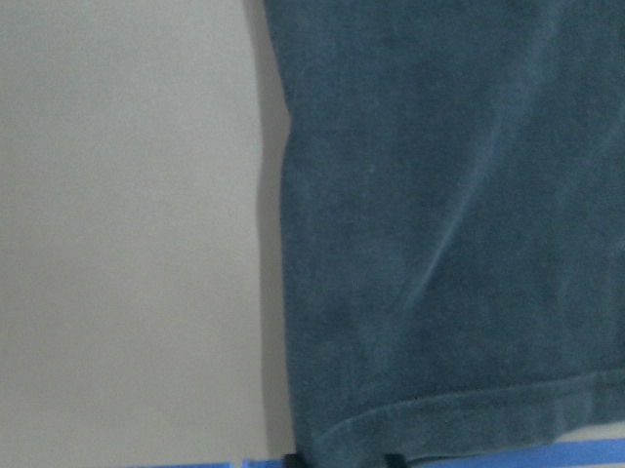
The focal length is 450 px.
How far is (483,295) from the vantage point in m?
0.170

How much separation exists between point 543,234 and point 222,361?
0.129 metres

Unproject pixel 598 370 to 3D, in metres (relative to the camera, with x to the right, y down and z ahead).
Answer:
(0.112, 0.052, 0.178)

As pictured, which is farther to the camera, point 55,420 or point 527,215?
point 527,215

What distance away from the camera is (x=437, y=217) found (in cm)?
16.2

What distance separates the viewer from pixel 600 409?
0.177 m

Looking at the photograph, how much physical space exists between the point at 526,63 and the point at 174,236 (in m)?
0.141

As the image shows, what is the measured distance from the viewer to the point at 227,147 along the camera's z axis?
155 mm

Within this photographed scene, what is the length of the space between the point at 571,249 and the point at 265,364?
0.125 metres

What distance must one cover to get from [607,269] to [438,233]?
7.5 cm

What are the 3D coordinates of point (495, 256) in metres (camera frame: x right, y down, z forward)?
(0.068, 0.008, 0.170)

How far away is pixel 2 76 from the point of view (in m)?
0.143

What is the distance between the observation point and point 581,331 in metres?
0.177

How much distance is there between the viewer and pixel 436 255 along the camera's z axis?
0.163 metres

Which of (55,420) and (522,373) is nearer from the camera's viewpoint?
(55,420)

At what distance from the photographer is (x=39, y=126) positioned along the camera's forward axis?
0.145 m

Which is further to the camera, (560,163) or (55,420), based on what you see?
(560,163)

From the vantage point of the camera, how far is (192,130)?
0.502ft

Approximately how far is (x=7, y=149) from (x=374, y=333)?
5.29 inches

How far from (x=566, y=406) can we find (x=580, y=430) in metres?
0.013

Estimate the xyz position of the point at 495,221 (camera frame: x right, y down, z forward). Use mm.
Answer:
(68, -6, 170)
